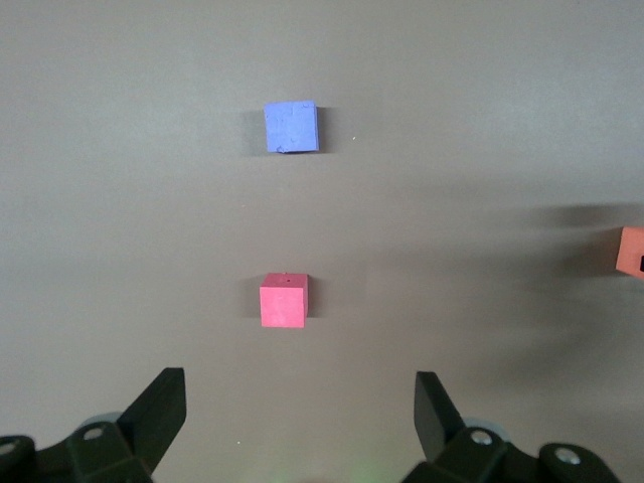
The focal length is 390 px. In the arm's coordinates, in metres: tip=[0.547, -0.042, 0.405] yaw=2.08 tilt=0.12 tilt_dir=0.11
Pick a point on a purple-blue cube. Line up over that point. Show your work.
Purple-blue cube: at (293, 127)
Going straight down, the gripper lands at: (330, 233)
Offset right in the picture ≈ -0.041 m
Offset up in the picture ≈ 0.143 m
Picture right, in the arm's axes = (cos(yaw), sin(yaw)) = (cos(2.08), sin(2.08)) = (-0.487, 0.873)
Picture up, in the arm's axes = (-sin(yaw), cos(yaw)) = (-0.873, -0.487)
Move = offset right × picture right + offset up × picture up = -0.041 × (-0.487, 0.873) + 0.143 × (-0.873, -0.487) = (-0.105, -0.105) m
New position = tip + move = (0.547, -0.042) + (-0.105, -0.105) = (0.442, -0.147) m
Length of the move = √((-0.105)² + (-0.105)²) = 0.148 m
Already lined up (within 0.02 m)? 0.148 ≥ 0.02, so no
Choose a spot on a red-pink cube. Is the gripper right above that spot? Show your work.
Red-pink cube: at (284, 301)
Going straight down, the gripper lands at: (330, 233)
Offset right in the picture ≈ -0.063 m
Offset up in the picture ≈ -0.083 m
Picture right, in the arm's axes = (cos(yaw), sin(yaw)) = (cos(2.08), sin(2.08)) = (-0.487, 0.873)
Picture up, in the arm's axes = (-sin(yaw), cos(yaw)) = (-0.873, -0.487)
Move = offset right × picture right + offset up × picture up = -0.063 × (-0.487, 0.873) + (-0.083) × (-0.873, -0.487) = (0.103, -0.015) m
New position = tip + move = (0.547, -0.042) + (0.103, -0.015) = (0.650, -0.057) m
Length of the move = √(0.103² + (-0.015)²) = 0.104 m
Lined up (within 0.02 m)? 0.104 ≥ 0.02, so no
